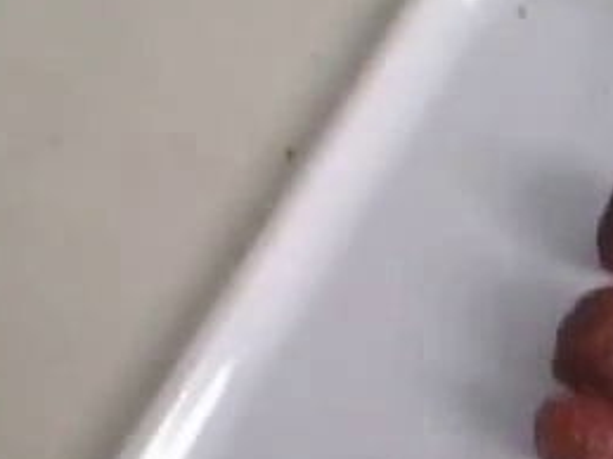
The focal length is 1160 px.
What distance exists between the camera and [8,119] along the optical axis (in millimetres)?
356

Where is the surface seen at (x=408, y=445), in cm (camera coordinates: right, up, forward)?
(2.5, -5.3, 28.2)

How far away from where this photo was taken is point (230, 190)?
325 mm

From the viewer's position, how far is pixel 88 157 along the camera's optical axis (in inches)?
13.48

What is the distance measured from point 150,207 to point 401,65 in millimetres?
81

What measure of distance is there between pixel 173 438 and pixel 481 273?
0.291 ft

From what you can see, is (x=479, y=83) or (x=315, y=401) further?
(x=479, y=83)

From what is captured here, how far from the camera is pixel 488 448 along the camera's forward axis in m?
0.28

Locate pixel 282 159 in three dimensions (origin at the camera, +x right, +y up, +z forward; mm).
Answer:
(-7, 19, 323)

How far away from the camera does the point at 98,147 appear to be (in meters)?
0.34

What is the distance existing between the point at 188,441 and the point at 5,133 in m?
0.12

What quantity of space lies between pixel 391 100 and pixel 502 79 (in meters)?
0.03

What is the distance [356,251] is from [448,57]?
62 millimetres

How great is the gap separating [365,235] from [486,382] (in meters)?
0.05

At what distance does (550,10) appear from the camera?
0.32m

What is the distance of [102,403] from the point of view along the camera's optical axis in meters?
0.31

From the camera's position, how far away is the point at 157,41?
1.158 ft

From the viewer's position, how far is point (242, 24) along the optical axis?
34.7cm

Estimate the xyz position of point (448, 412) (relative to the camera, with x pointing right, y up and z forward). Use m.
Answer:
(0.035, -0.045, 0.283)
